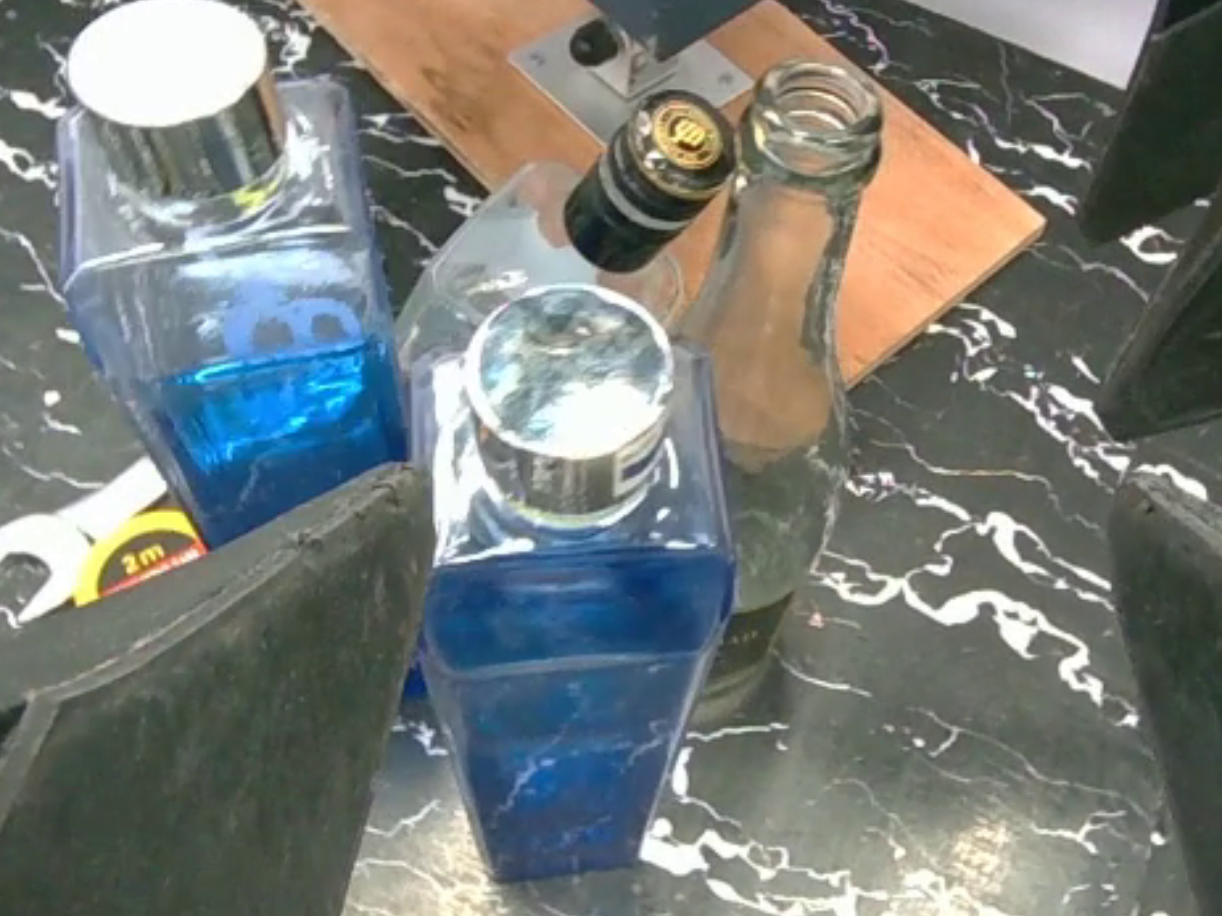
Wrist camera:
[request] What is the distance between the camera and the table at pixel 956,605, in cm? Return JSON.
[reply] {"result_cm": 51.1}
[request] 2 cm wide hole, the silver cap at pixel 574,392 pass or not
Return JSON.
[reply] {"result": false}
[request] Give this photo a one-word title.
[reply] Bottles
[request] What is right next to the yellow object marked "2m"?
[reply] A wrench
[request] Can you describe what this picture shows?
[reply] Several glass bottles, two of them holding blue liquid, stand between dark gripper fingers on a black marble-patterned surface, with a wooden board behind them and a few tools to the side.
